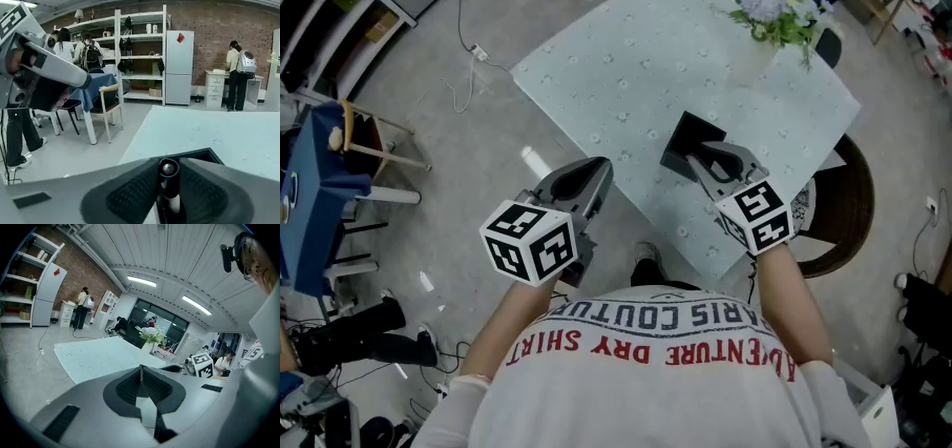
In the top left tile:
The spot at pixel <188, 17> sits 220 centimeters from the camera.
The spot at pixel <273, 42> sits 162 centimeters from the camera.
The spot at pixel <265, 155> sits 24 centimeters from the camera.
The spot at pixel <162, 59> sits 225 centimeters from the camera.
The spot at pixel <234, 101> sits 203 centimeters from the camera.
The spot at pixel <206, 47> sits 235 centimeters from the camera.
